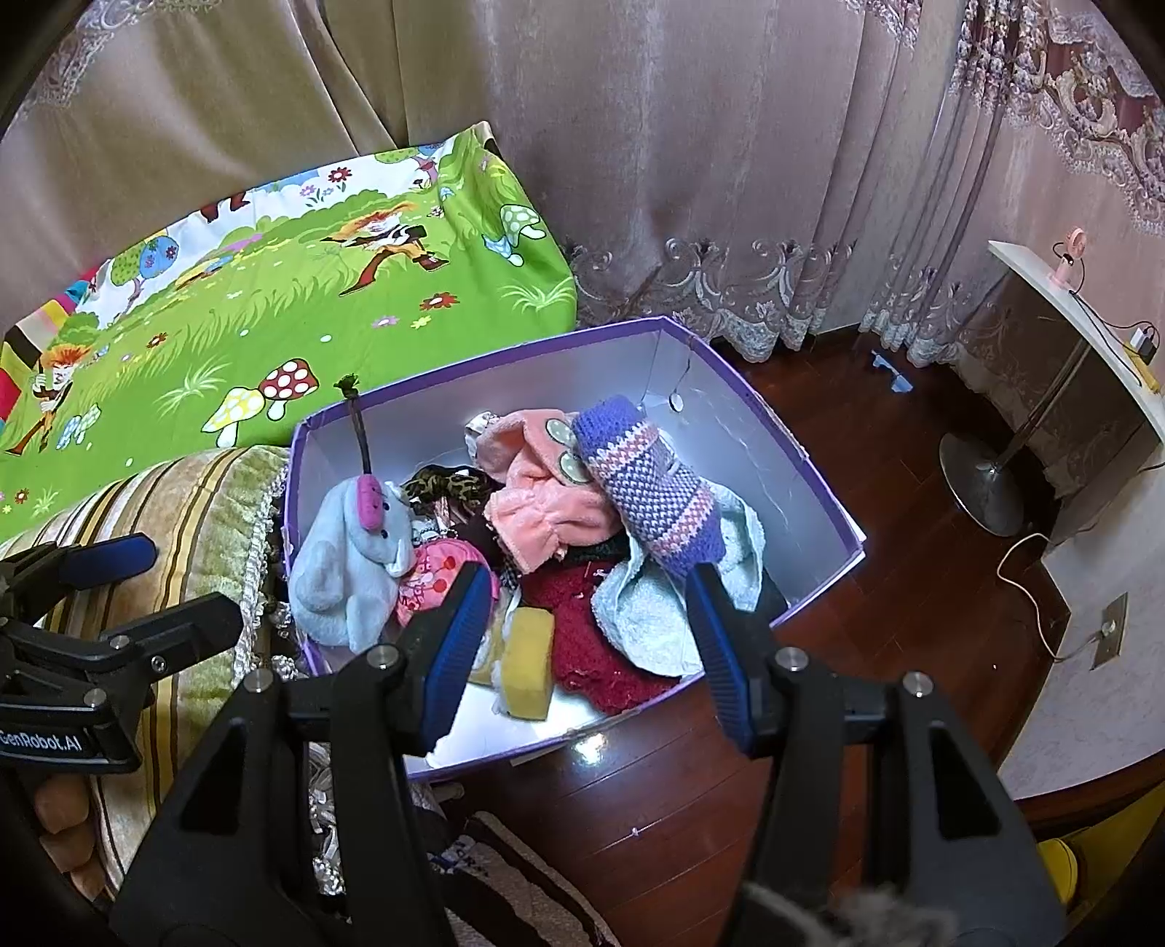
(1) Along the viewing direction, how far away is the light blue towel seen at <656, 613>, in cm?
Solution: about 24.2 cm
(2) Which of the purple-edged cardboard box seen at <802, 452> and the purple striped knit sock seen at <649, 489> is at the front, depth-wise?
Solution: the purple striped knit sock
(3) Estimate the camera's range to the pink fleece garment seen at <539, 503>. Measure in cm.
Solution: about 24.4 cm
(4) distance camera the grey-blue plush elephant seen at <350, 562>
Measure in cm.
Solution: about 21.4 cm
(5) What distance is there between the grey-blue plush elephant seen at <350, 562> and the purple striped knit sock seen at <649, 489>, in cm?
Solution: about 16.7 cm
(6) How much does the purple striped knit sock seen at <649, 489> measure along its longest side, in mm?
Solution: about 114 mm
